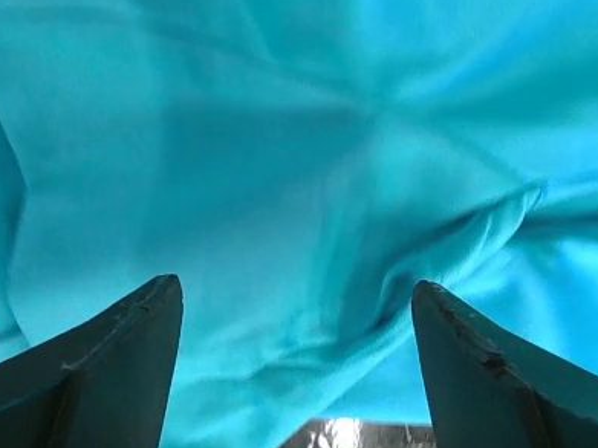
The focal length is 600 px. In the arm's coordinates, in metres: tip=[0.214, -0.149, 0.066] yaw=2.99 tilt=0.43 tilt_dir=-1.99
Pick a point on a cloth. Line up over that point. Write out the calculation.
Cloth: at (311, 80)
Where the gripper would land: (280, 208)
Gap right in the picture ≈ 0.009 m
Gap up in the picture ≈ 0.040 m
Picture right, in the arm's axes = (cos(yaw), sin(yaw)) = (cos(2.99), sin(2.99)) = (-0.989, 0.151)
Picture up, in the arm's axes = (-sin(yaw), cos(yaw)) = (-0.151, -0.989)
Move = gap right × picture right + gap up × picture up = 0.009 × (-0.989, 0.151) + 0.040 × (-0.151, -0.989) = (-0.015, -0.038) m
Target = tip + move = (0.214, -0.149) + (-0.015, -0.038) = (0.199, -0.187) m
Length of the move = √((-0.015)² + (-0.038)²) = 0.041 m
Lined up to begin with (within 0.02 m)? 0.041 ≥ 0.02, so no
